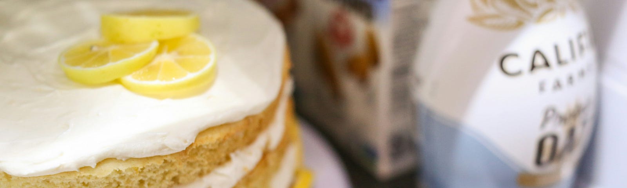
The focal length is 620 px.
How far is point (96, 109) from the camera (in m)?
0.326
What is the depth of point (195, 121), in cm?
32.2
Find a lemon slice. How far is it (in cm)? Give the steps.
Pixel: (105, 60)
Edges: (61, 66), (155, 53)
Size in pixels = √((155 − 61)² + (66 − 53)²) = 95 px
Physical size ≈ 5.2 cm
Depth = focal length × physical size ÷ size in pixels = 620 × 5.2 ÷ 95 = 33.9 cm
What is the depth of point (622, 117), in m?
0.380
